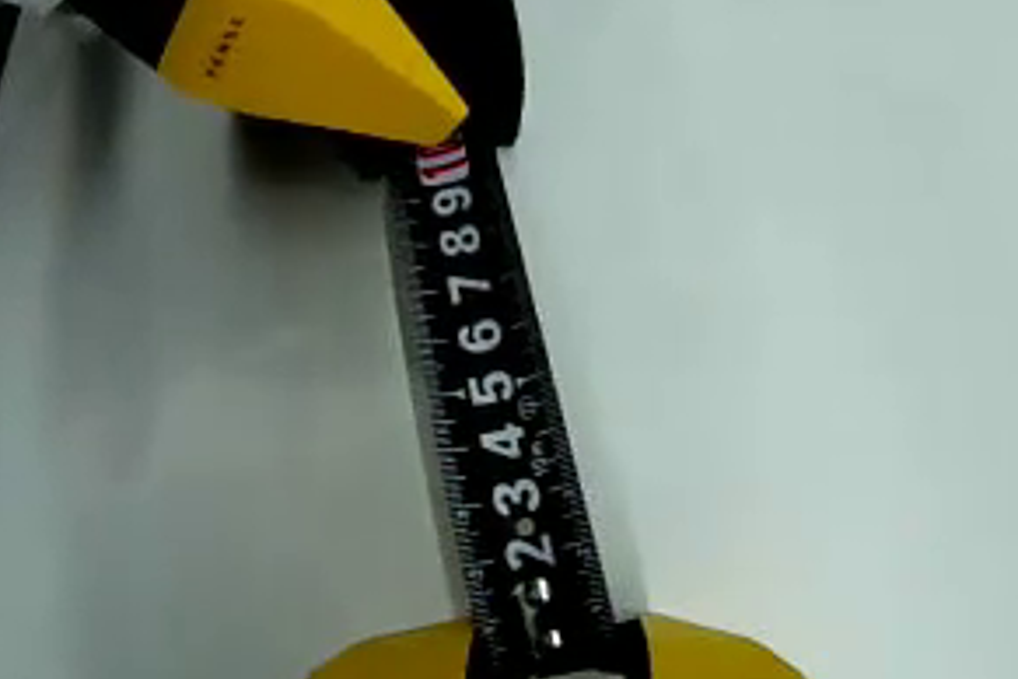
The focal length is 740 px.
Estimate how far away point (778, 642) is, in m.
0.12
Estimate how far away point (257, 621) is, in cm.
12.9
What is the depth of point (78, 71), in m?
0.19
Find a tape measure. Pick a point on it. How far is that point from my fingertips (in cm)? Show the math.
Where the fingertips would meet: pixel (577, 591), depth ≈ 12.5 cm
Tape measure: pixel (522, 537), depth ≈ 10.9 cm
Ahead = object depth - fingertip depth = 10.9 - 12.5 = -1.6 cm
Right of the fingertips ≈ -0.9 cm
Down from the fingertips ≈ -1.8 cm
Distance = √(ahead² + right² + down²) = √((-1.6)² + (-0.9)² + (-1.8)²) = 2.6 cm
